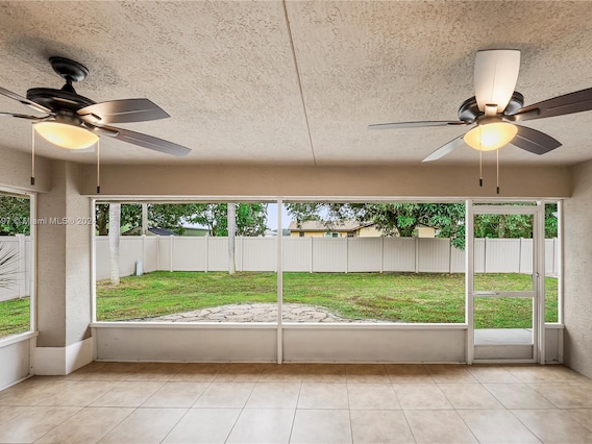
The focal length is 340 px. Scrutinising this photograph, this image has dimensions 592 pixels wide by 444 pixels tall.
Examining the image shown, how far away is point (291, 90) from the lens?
2.04m

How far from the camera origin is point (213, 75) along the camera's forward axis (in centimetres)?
187

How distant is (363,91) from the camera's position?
6.72ft

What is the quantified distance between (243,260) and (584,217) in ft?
16.5

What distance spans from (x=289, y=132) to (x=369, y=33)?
1456 mm

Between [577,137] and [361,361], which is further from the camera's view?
[361,361]

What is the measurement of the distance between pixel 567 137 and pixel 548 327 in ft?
8.38

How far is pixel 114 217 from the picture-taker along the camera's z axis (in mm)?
5757

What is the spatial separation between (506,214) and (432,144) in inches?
77.3

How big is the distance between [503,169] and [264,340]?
3.69 m

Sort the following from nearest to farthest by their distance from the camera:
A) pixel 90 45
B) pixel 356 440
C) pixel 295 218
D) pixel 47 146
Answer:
1. pixel 90 45
2. pixel 356 440
3. pixel 47 146
4. pixel 295 218

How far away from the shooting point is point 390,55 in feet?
5.42

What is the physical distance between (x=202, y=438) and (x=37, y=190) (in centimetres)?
321

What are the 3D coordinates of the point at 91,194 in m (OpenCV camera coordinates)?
(-2.56, -0.35, 4.20)

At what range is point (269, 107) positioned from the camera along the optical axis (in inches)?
91.5

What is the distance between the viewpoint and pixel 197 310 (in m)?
5.80

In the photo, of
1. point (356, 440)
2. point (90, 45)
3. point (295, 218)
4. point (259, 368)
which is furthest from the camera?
point (295, 218)

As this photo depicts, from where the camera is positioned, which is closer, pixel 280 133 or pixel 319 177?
pixel 280 133

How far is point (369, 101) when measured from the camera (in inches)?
86.5

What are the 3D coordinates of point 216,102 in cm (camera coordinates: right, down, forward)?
(-53, -80, 225)

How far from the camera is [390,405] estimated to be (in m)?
3.15

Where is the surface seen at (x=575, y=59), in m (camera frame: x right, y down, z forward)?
(1.39, -0.81, 1.66)

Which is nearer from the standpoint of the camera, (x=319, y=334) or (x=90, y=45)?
(x=90, y=45)
